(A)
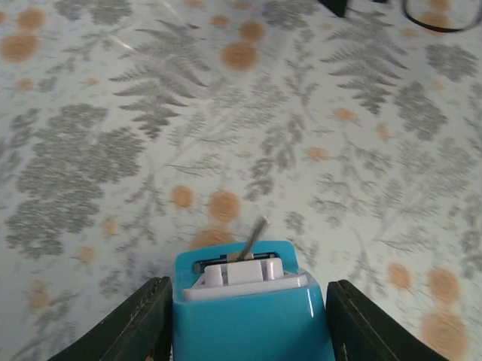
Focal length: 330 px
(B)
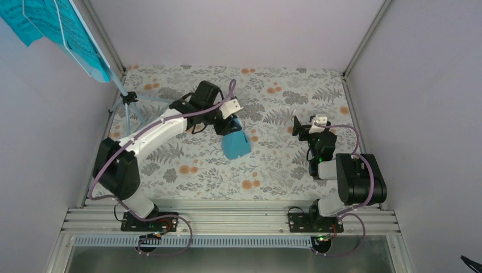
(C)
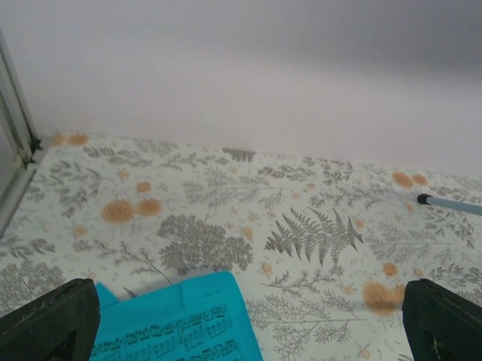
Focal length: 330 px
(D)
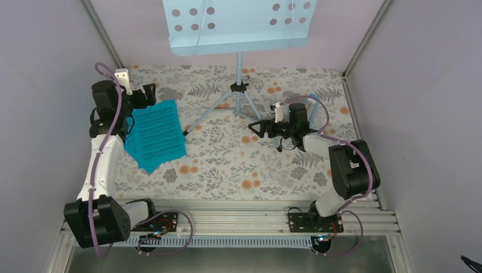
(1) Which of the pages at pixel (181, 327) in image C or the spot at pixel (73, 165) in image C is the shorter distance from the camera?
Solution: The pages at pixel (181, 327) in image C
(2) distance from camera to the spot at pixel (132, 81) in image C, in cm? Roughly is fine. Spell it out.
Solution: Forty-seven centimetres
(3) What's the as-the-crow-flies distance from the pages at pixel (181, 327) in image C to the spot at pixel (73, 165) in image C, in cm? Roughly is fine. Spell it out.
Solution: Twenty-nine centimetres
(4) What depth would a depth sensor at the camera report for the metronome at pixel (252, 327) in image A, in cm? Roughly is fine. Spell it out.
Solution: Eight centimetres
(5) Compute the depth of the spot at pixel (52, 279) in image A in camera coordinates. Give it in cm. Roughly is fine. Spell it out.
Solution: Twenty-six centimetres
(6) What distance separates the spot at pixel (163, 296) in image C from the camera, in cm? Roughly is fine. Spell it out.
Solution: Thirty-six centimetres
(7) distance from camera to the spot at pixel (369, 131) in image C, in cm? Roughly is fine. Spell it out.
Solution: Fifty-six centimetres
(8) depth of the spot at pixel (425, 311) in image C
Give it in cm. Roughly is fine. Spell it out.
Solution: Eight centimetres
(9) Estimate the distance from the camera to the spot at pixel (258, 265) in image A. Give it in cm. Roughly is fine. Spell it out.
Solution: Nine centimetres
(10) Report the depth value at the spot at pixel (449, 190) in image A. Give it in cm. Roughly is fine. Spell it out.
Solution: Thirty-one centimetres
